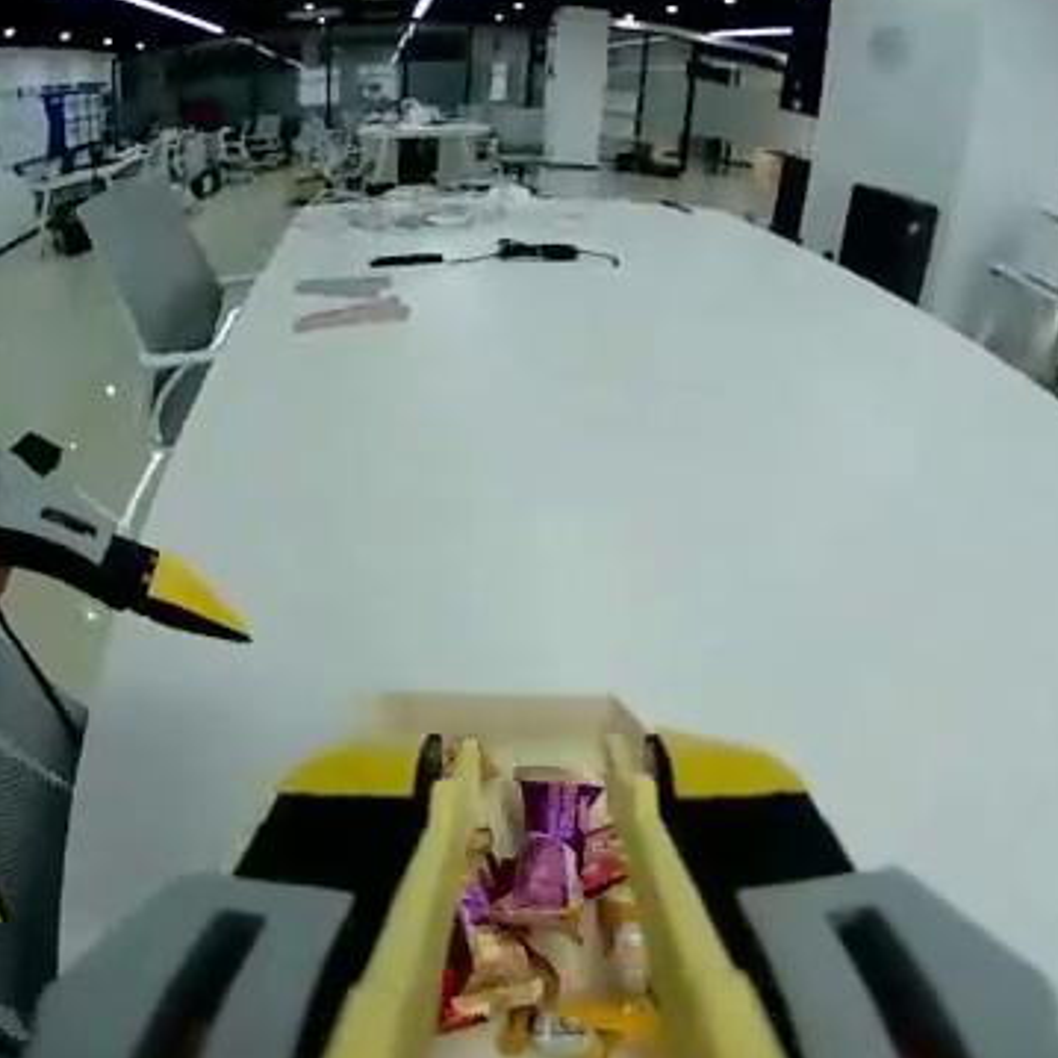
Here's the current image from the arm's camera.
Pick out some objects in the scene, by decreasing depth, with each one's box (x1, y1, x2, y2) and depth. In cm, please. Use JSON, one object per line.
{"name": "computer monitor", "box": [837, 183, 937, 304], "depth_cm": 226.7}
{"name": "gray mesh chair", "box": [80, 174, 251, 445], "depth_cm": 120.1}
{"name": "purple wrapped candy", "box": [516, 769, 604, 858], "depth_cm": 23.2}
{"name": "purple wrapped candy", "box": [492, 834, 584, 937], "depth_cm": 20.0}

